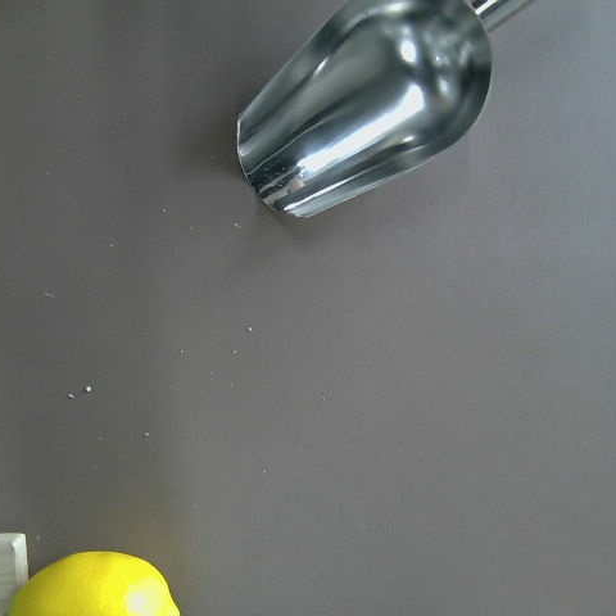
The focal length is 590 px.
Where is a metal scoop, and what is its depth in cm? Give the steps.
Location: (388, 84)
Opposite edges: (322, 26), (445, 148)
Apparent span = √((445 − 322)² + (148 − 26)²) = 173 px
Actual span ≈ 9.5 cm
Distance from the camera = focal length × actual span ÷ apparent span = 590 × 9.5 ÷ 173 = 32.4 cm
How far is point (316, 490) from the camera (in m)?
0.364
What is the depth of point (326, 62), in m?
0.328
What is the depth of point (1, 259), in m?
0.354
